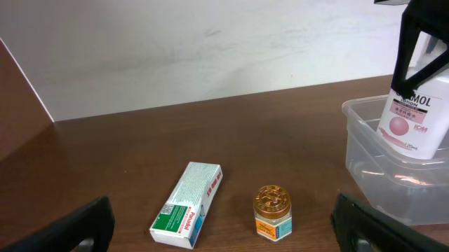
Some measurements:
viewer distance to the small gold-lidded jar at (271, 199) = 24.1 cm
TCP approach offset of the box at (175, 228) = 10.5 cm
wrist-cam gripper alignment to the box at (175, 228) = 5.5 cm to the left, 14.0 cm down
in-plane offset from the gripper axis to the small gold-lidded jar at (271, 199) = 4.9 cm to the right, 10.3 cm down
